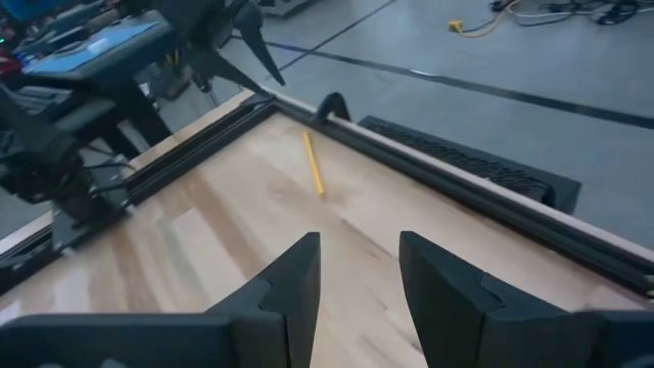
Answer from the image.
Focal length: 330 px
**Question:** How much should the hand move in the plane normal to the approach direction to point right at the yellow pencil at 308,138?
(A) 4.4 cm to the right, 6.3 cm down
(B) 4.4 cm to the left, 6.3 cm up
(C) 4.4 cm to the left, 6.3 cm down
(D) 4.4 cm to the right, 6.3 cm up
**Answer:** C

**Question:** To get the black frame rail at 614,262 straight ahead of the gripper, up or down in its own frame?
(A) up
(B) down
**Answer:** B

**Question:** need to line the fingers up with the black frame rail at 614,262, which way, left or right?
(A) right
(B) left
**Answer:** A

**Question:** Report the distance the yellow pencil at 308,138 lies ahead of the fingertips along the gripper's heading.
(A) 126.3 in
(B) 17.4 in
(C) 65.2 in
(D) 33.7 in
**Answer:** B

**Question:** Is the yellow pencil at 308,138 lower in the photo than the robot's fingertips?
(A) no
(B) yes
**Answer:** A

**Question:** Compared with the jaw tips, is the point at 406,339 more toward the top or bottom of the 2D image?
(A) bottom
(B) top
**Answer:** A

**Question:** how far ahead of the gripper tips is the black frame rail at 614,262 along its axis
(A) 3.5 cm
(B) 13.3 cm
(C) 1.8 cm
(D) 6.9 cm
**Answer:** B

